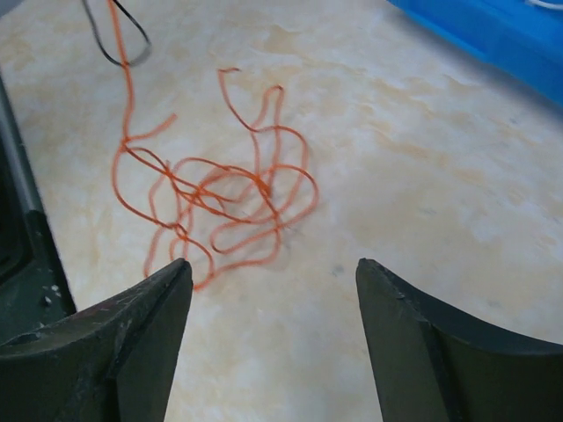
The range from the camera to the spot at (269, 63) is 30.9 centimeters.
When the spot at (369, 245) and the spot at (209, 220) are compared by distance to the camera, the closer is the spot at (369, 245).
From where the picture was taken, the spot at (375, 335) is about 12.3 centimeters away.
The spot at (558, 112) has a depth from the camera of 22.4 centimeters.
From where the picture was taken, the spot at (370, 313) is about 13.0 centimeters away.
